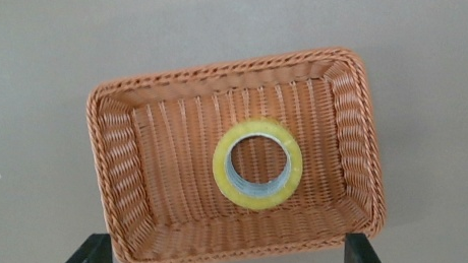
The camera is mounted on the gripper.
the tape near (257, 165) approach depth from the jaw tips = 37 centimeters
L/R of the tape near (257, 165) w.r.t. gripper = Right
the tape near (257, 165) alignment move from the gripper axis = Right: 1 centimeter; down: 7 centimeters
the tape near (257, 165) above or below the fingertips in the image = Above
